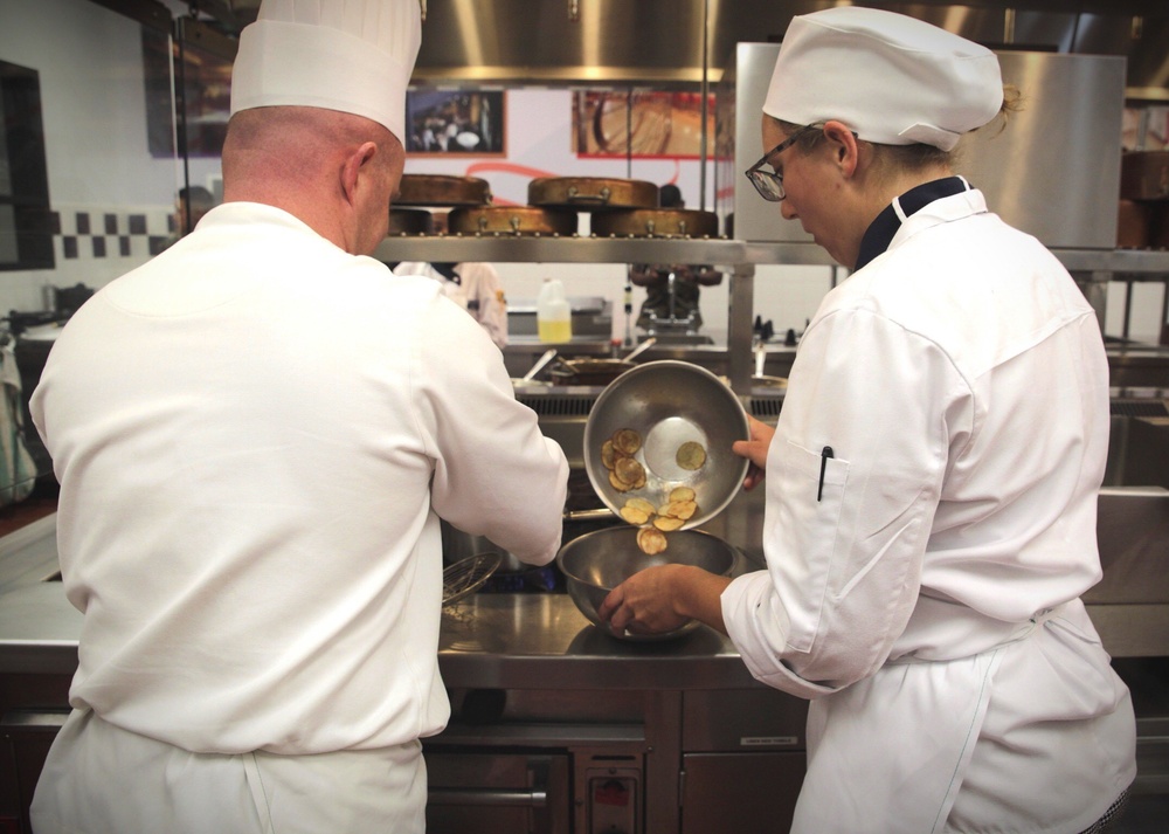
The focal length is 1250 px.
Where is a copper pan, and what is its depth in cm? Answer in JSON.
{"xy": [512, 221], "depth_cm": 238.2}
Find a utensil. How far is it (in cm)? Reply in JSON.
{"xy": [624, 559], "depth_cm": 219.0}
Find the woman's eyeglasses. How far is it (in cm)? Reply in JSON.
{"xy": [769, 177], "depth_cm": 175.6}
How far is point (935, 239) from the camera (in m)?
1.572
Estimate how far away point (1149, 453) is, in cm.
269.6
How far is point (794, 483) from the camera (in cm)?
156.2
